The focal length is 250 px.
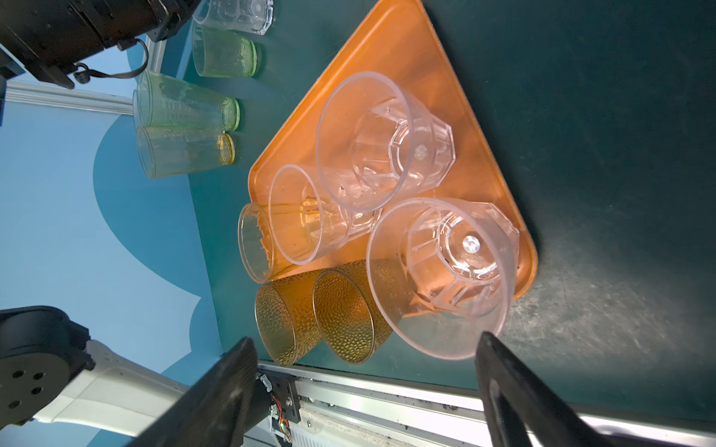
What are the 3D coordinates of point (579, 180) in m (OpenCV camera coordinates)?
(0.142, -0.015, 0.163)

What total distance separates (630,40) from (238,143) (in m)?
0.539

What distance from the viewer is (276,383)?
0.454 meters

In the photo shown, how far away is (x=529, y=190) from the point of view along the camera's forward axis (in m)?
0.182

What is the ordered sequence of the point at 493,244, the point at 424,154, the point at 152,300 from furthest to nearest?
the point at 152,300
the point at 424,154
the point at 493,244

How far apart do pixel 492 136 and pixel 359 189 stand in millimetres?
111

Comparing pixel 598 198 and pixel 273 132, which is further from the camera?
pixel 273 132

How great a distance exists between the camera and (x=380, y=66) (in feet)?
0.845

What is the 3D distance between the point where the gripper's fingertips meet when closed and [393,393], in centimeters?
24.4

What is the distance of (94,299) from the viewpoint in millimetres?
589

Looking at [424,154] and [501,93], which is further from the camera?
[501,93]

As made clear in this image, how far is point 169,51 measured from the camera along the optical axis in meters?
0.611

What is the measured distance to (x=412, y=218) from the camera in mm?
175

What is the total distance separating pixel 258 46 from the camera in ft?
1.379

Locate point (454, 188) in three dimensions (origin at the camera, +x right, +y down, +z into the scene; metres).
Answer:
(0.081, -0.013, 0.215)

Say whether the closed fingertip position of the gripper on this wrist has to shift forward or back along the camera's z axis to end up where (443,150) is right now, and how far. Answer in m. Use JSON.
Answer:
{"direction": "forward", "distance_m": 0.091}

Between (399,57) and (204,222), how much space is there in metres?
0.677

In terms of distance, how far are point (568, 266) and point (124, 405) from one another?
463 mm

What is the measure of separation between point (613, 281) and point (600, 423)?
0.294ft

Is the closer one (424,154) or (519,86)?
(424,154)

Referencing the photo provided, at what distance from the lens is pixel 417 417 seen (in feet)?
0.865

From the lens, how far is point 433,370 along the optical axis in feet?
0.812

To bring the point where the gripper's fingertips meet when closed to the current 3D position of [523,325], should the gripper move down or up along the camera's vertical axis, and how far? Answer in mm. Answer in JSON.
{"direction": "down", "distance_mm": 36}

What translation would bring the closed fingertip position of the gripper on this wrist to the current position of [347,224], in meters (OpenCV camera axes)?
(-0.010, -0.034, 0.129)

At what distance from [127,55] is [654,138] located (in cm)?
94.9

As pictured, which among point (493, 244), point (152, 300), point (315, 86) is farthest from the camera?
point (152, 300)

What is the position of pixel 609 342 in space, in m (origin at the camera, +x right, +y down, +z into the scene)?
(0.158, 0.082, 0.159)
